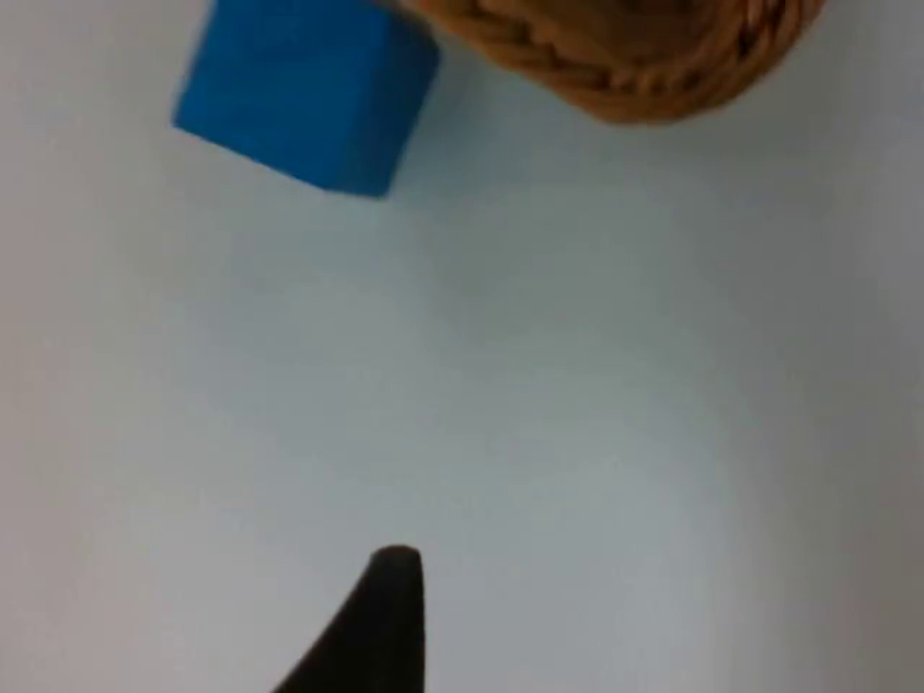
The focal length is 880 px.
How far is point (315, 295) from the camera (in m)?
0.29
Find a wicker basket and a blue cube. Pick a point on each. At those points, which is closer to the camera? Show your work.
Wicker basket: at (633, 61), depth ≈ 19.7 cm
Blue cube: at (312, 87), depth ≈ 23.0 cm
Compare the depths: 19.7 < 23.0
Answer: wicker basket
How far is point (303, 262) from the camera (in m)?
0.29
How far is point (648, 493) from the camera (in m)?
0.27
